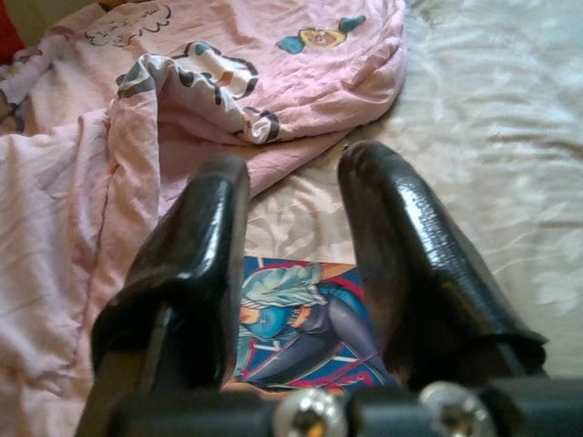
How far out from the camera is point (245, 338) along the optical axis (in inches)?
10.43

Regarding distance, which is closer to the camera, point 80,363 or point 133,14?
point 80,363

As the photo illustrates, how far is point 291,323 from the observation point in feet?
0.882

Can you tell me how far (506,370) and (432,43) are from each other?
0.597 meters

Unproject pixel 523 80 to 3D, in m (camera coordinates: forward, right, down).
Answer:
(0.468, 0.303, -0.181)

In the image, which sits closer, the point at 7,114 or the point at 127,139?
the point at 127,139

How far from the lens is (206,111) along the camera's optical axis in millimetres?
344

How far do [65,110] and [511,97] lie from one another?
1.824 feet

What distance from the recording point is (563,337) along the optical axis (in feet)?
0.848

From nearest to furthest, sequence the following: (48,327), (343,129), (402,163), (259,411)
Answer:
(259,411) → (402,163) → (48,327) → (343,129)

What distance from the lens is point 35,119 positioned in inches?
17.87

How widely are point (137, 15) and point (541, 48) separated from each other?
2.187ft

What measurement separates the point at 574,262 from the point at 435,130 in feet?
0.635

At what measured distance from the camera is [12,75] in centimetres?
54.1

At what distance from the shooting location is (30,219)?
9.95 inches

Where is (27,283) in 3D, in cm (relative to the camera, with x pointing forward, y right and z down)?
(24.1, -17.4, 4.2)

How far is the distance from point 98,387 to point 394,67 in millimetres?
438

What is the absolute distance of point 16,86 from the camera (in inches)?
19.73

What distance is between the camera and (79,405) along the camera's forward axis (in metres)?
0.231

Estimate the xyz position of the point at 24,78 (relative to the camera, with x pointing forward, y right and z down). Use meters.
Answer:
(0.518, -0.380, -0.202)

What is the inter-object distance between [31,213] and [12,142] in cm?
6.3

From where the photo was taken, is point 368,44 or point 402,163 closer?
point 402,163

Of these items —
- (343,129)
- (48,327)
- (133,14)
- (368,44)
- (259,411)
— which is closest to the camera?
(259,411)
